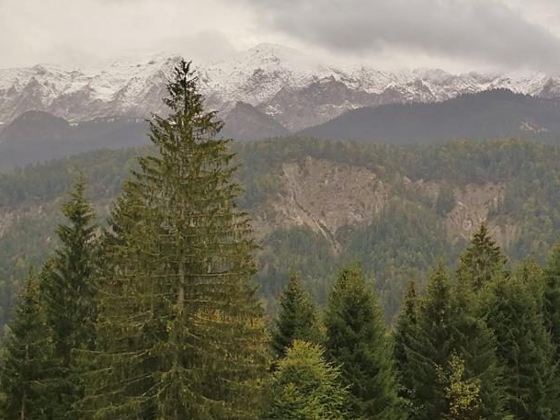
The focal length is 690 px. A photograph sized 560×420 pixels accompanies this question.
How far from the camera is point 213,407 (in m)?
38.5

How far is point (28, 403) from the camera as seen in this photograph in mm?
44564

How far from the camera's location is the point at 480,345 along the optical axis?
58131 millimetres

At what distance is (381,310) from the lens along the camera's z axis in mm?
55894

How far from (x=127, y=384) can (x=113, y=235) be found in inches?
517

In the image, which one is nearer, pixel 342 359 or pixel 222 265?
pixel 222 265

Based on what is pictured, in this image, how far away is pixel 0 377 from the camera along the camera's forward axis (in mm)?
45138

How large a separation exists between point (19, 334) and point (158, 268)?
11334 mm

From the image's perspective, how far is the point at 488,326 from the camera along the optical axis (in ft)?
206

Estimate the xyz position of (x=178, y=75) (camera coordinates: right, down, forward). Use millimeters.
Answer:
(-5921, -7962, 43463)

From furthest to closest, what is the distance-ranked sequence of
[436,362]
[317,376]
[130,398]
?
1. [436,362]
2. [317,376]
3. [130,398]

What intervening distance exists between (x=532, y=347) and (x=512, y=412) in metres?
6.29

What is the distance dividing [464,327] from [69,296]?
32.5 m

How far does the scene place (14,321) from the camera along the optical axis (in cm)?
4537

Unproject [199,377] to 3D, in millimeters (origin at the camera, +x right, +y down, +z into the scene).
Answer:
(-4483, 9426, 38741)

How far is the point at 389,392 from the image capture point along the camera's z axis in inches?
2005

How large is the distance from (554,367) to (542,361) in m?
2.10

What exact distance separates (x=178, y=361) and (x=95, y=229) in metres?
14.0

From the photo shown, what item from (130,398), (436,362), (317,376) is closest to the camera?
(130,398)

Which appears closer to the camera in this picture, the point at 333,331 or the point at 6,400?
the point at 6,400

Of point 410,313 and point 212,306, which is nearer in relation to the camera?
point 212,306

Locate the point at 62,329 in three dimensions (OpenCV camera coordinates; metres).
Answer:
(-13.99, 7.91, 46.51)

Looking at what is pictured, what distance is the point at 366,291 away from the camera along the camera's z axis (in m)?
54.2
